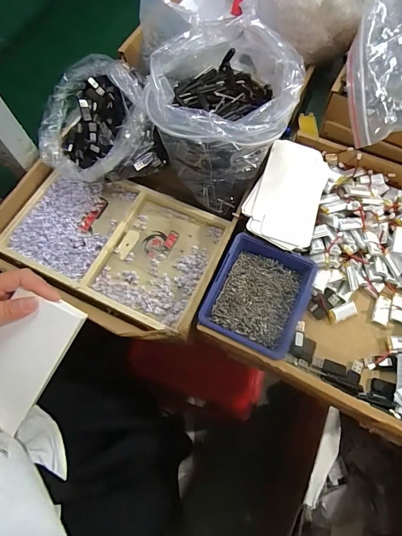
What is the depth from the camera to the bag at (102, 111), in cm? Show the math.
Opposite edges: (38, 152), (166, 153)
Physical span across the line of sight ≈ 21.0 cm
Apparent span = sqrt((166 - 38)^2 + (153 - 152)^2) = 128 px
Focal length ≈ 360 px
Distance from the camera = focal length * physical span / apparent span = 360 * 21.0 / 128 = 59.1 cm
